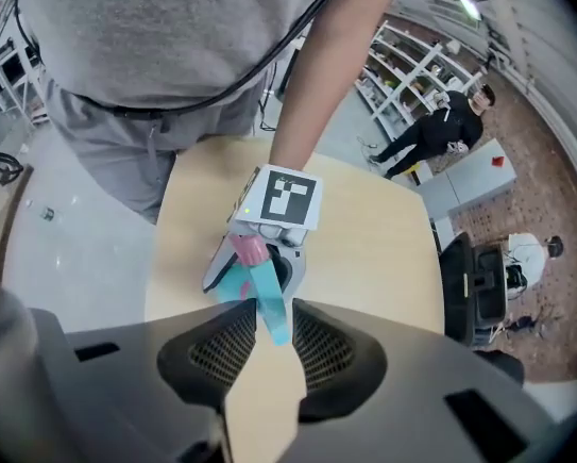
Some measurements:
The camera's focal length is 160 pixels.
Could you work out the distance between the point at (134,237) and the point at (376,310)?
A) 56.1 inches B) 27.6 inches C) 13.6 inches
A
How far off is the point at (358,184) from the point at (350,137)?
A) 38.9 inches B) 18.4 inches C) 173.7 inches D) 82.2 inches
D
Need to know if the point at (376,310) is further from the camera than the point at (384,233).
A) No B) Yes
A
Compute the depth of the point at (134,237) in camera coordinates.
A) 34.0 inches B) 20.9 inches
A
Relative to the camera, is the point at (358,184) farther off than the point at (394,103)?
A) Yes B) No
B
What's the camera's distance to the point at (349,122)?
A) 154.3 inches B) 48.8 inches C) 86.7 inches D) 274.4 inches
C
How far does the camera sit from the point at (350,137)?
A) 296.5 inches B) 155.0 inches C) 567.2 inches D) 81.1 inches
D
